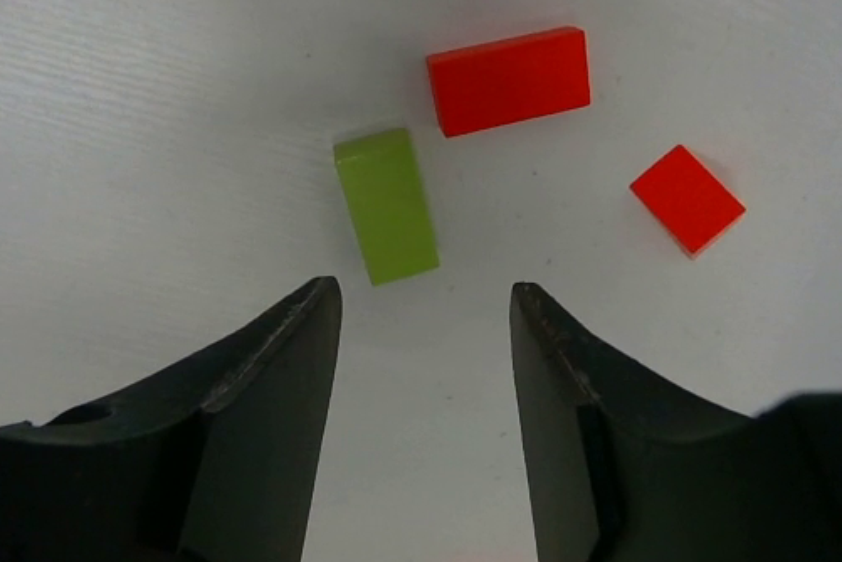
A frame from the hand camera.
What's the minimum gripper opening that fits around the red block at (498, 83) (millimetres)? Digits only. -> 26
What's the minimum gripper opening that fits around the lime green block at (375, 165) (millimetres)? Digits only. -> 25
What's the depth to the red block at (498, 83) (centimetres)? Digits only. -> 20.8
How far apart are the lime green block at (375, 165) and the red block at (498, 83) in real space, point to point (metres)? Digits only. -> 0.047
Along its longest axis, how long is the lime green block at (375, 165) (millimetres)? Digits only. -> 51
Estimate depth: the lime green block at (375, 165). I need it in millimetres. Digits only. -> 212
